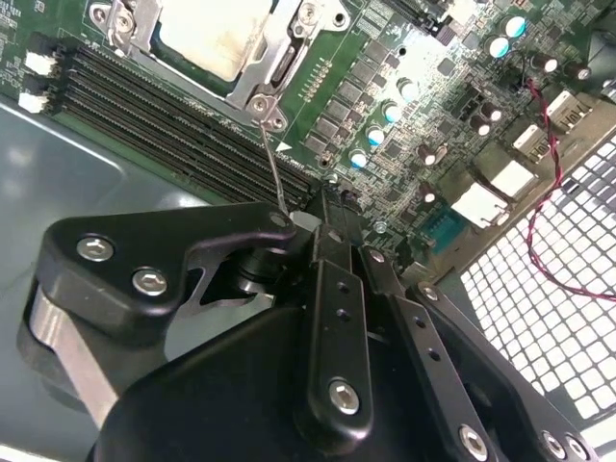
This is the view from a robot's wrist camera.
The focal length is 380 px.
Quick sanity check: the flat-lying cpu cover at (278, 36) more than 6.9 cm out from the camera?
yes
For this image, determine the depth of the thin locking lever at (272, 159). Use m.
0.20 m
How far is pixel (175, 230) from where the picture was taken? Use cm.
8 cm
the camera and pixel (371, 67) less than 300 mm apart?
yes
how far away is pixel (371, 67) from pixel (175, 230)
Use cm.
13 cm
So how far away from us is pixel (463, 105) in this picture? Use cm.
19 cm
